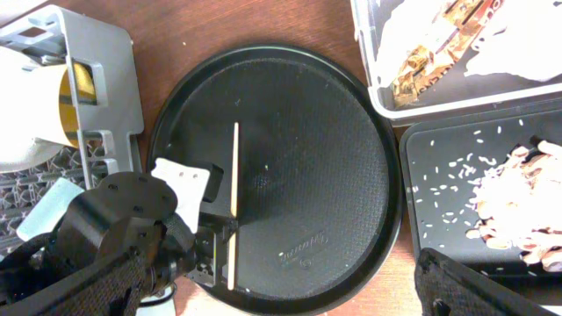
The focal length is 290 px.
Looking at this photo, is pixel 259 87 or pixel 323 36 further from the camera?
pixel 259 87

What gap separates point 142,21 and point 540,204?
0.571 meters

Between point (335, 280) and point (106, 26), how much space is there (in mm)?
486

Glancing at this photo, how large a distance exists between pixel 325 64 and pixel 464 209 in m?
0.226

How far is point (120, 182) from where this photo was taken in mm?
214

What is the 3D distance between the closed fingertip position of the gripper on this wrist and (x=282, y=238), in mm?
300

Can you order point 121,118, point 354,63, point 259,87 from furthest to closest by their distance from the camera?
1. point 121,118
2. point 259,87
3. point 354,63

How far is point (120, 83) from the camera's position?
1.410 feet

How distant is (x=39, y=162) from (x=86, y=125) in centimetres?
14.3

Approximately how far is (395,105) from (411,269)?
193mm

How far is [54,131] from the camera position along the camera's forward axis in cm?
37.0

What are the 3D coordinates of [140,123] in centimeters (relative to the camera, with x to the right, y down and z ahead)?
(-22.0, -5.4, 45.0)

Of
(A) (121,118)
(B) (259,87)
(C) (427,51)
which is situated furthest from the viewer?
(A) (121,118)

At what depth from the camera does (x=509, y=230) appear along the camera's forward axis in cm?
29.8

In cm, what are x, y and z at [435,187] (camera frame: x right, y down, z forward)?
(17.7, 3.4, 31.8)

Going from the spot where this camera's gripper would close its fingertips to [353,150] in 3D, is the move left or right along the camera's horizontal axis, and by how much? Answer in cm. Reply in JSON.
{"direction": "right", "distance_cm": 9.1}

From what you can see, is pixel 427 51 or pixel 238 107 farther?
pixel 238 107

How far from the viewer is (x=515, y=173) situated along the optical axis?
293 mm

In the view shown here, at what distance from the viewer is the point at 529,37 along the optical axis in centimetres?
26.0

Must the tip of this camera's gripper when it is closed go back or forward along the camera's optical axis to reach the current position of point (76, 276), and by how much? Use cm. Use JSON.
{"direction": "back", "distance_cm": 2.5}

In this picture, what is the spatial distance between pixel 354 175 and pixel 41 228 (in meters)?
0.410

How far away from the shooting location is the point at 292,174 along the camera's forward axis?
1.227ft

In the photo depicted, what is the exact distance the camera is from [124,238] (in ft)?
0.615

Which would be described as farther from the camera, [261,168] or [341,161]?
[261,168]

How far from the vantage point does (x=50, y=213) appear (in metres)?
0.376

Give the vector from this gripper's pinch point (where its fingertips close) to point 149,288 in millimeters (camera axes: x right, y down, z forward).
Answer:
(-101, 68, 127)

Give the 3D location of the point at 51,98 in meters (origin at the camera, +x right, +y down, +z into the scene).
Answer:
(-0.284, -0.073, 0.352)
